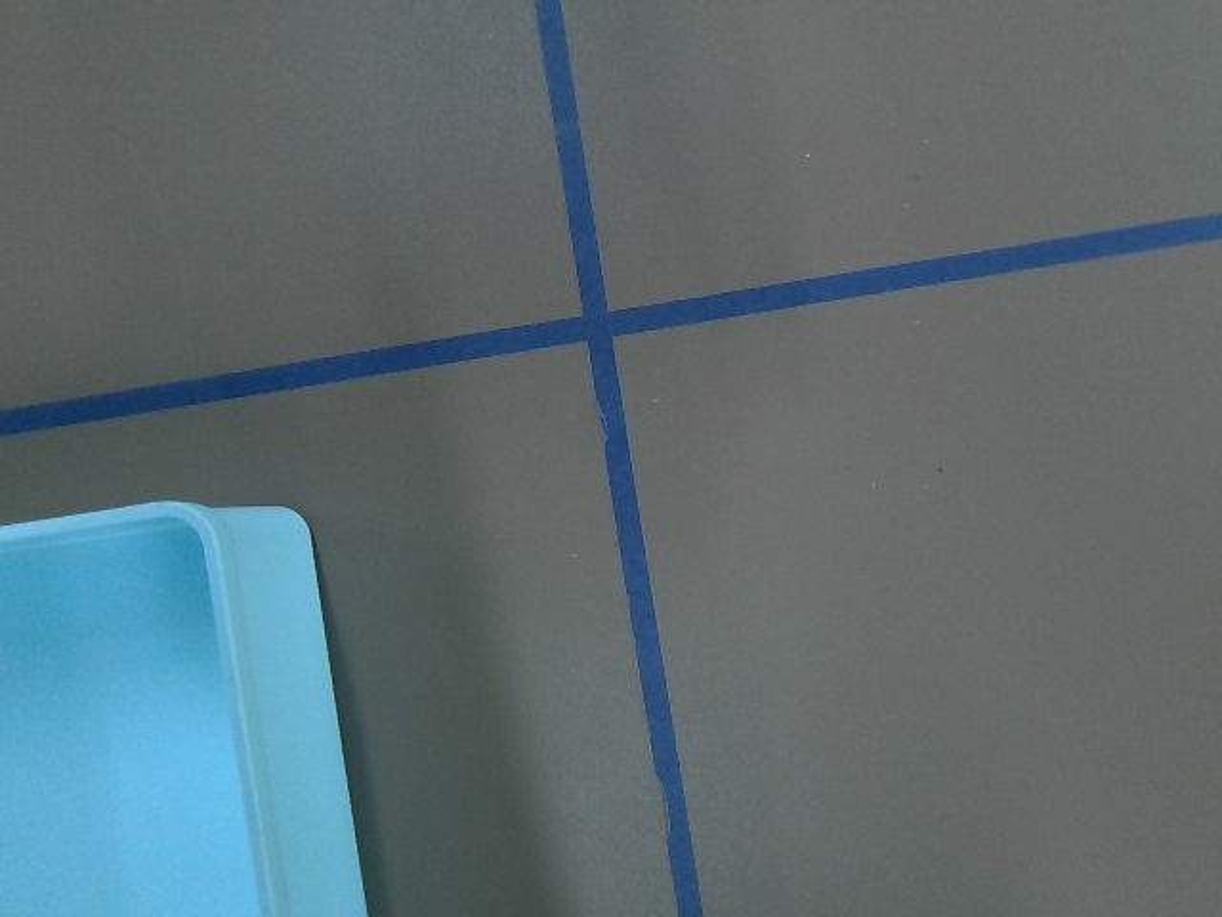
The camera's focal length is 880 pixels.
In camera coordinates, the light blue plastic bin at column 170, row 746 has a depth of 14 in.
